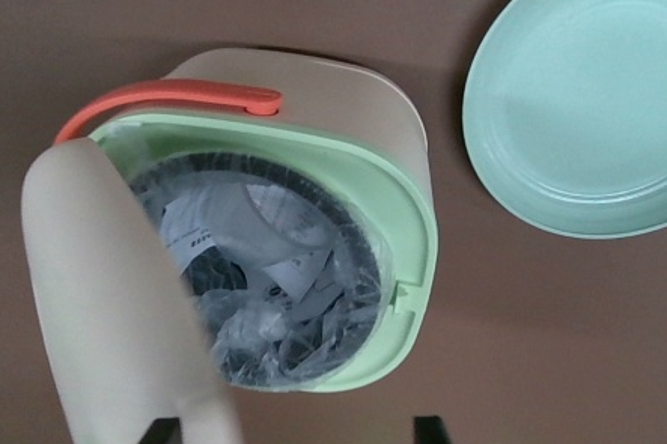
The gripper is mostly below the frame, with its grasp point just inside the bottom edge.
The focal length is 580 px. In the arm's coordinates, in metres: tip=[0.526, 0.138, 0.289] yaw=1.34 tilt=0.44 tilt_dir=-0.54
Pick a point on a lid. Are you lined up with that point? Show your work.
Lid: pixel (130, 300)
Going straight down, the gripper lands at: (357, 195)
Gap right in the image ≈ -0.061 m
Gap up in the image ≈ 0.011 m (as if seen from straight overhead; perspective puts the point's pixel below the landing spot)
Image right, in the arm's axes = (cos(yaw), sin(yaw)) = (cos(1.34), sin(1.34)) = (0.229, 0.973)
Image up, in the arm's axes = (-sin(yaw), cos(yaw)) = (-0.973, 0.229)
Move = gap right · image right + gap up · image up = -0.061 · (0.229, 0.973) + 0.011 · (-0.973, 0.229) = (-0.025, -0.057) m
Target = tip + move = (0.526, 0.138) + (-0.025, -0.057) = (0.501, 0.081) m
Length of the move = √((-0.025)² + (-0.057)²) = 0.062 m
Lined up (within 0.02 m)? 0.062 ≥ 0.02, so no
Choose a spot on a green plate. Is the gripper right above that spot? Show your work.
Green plate: pixel (634, 83)
Going straight down, the gripper lands at: (357, 195)
Gap right in the image ≈ 0.165 m
Gap up in the image ≈ 0.004 m
Image right, in the arm's axes = (cos(yaw), sin(yaw)) = (cos(1.34), sin(1.34)) = (0.229, 0.973)
Image up, in the arm's axes = (-sin(yaw), cos(yaw)) = (-0.973, 0.229)
Move = gap right · image right + gap up · image up = 0.165 · (0.229, 0.973) + 0.004 · (-0.973, 0.229) = (0.034, 0.161) m
Target = tip + move = (0.526, 0.138) + (0.034, 0.161) = (0.560, 0.299) m
Length of the move = √(0.034² + 0.161²) = 0.165 m
Lined up (within 0.02 m)? 0.165 ≥ 0.02, so no
